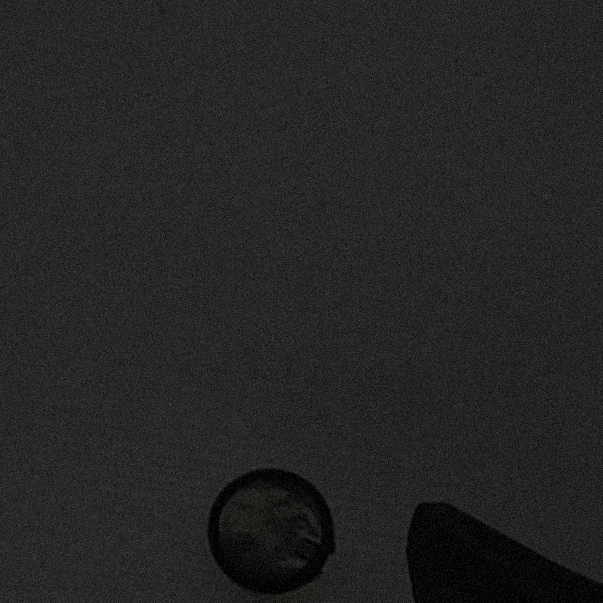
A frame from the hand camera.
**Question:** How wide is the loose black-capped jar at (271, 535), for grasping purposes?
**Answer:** 4.0 centimetres

